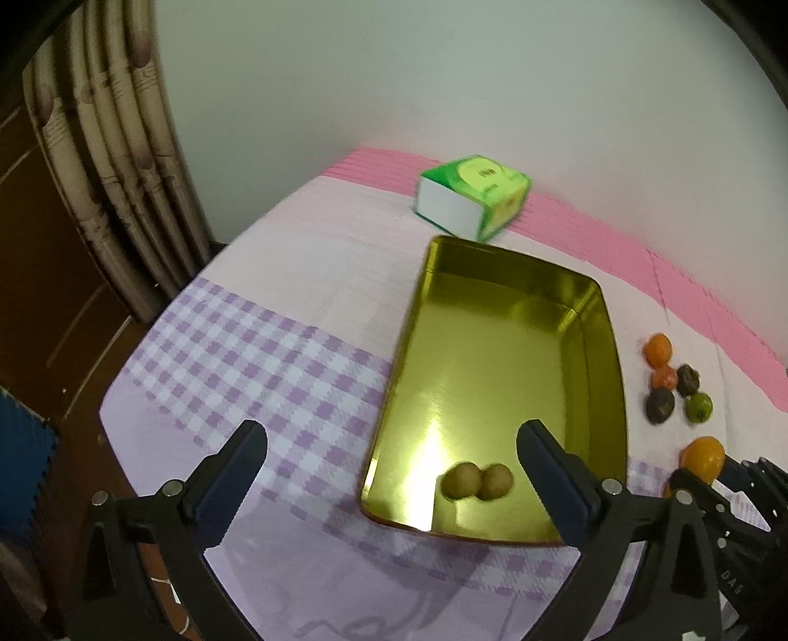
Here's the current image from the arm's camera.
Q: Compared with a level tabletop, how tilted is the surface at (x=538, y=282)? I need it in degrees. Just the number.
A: 89
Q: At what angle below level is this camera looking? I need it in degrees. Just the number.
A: 53
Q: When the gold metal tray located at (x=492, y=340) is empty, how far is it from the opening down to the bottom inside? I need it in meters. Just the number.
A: 0.043
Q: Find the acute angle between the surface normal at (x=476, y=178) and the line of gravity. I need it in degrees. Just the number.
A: 2
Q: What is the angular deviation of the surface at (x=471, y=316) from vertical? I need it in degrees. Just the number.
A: 90
